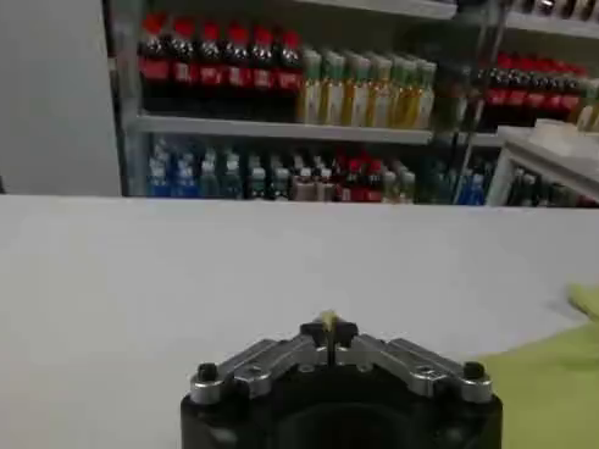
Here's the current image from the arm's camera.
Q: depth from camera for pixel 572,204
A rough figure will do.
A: Depth: 54 in.
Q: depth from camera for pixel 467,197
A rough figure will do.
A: Depth: 55 in.
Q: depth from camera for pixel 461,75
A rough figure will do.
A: Depth: 45 in.
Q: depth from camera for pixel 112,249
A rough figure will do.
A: Depth: 15 in.
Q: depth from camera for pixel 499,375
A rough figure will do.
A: Depth: 11 in.
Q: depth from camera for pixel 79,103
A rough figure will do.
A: Depth: 62 in.
